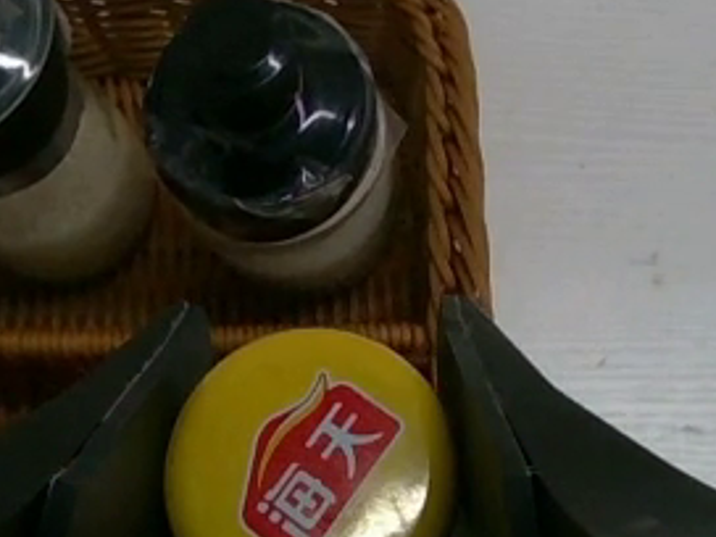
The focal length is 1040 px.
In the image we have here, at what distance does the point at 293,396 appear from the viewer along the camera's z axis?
112mm

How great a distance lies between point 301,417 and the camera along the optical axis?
11.1 cm

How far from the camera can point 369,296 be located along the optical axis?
0.34 metres

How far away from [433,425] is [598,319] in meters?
0.25

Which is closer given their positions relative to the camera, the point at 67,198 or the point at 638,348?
the point at 67,198

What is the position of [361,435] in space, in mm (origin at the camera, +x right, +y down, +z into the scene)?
(0, 17, 110)

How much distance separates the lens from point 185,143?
24.5 cm

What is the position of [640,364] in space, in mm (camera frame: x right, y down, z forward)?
(95, 32, 350)

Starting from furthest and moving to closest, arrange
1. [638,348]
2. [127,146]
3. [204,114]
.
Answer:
1. [638,348]
2. [127,146]
3. [204,114]

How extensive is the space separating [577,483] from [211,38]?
0.16 meters

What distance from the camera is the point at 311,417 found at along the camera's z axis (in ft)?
0.36

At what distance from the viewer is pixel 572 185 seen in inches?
14.50

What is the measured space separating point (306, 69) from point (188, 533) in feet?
0.50

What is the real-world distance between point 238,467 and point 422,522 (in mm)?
20

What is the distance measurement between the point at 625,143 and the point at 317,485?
292 mm

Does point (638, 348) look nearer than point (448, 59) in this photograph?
No

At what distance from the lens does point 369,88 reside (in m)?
0.25

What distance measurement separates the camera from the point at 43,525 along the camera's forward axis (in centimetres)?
7.7

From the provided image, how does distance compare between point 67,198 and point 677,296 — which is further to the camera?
point 677,296

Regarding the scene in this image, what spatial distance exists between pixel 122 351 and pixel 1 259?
0.23 m

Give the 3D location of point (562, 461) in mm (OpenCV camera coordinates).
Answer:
(17, 16, 88)

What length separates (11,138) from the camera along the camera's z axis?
9.45 inches

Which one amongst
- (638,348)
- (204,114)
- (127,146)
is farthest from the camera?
(638,348)
